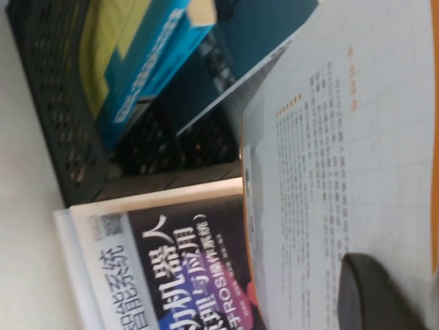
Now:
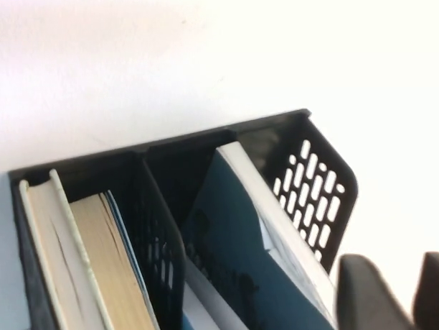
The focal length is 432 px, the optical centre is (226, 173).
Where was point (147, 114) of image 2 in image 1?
out of view
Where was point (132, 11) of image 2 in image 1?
out of view
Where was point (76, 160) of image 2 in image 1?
out of view
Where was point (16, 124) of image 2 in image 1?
out of view
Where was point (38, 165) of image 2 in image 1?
out of view
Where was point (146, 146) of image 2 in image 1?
out of view
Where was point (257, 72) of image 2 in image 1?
out of view
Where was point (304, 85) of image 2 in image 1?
out of view
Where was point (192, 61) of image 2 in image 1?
out of view
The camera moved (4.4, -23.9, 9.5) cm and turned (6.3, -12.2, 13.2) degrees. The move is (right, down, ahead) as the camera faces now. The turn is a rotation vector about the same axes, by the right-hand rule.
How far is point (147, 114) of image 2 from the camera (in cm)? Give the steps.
Same point in image 1: out of view, so can't triangulate
Depth ≈ 28.0 cm
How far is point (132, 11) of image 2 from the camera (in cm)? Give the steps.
Same point in image 1: out of view, so can't triangulate
Depth ≈ 21.7 cm
